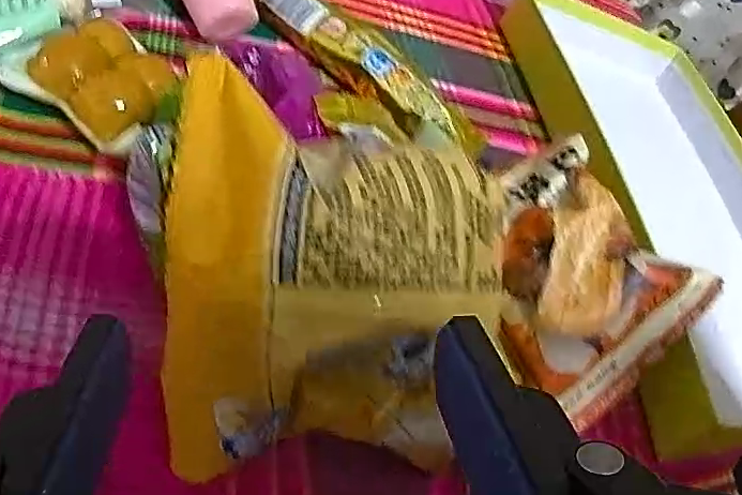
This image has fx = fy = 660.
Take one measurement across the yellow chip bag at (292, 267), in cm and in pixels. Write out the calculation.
Physical size ≈ 8.1 cm
Opposite edges: (164, 266), (500, 271)
Size in pixels = √((500 − 164)² + (271 − 266)²) = 336 px
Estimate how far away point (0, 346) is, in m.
0.166
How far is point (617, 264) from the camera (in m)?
0.193
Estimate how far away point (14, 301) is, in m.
0.177
